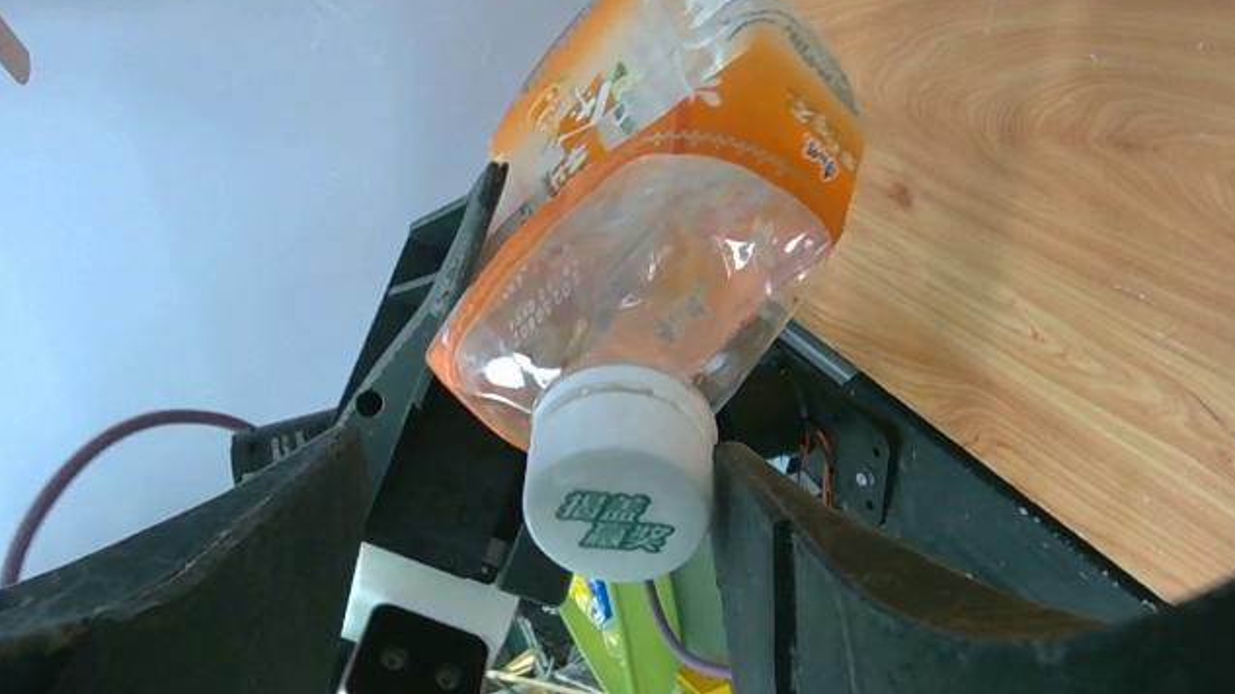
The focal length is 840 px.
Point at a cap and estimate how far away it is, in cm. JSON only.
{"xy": [621, 472], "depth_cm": 13.4}
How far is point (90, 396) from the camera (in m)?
0.707
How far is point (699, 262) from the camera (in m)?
0.161
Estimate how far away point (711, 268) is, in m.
0.161
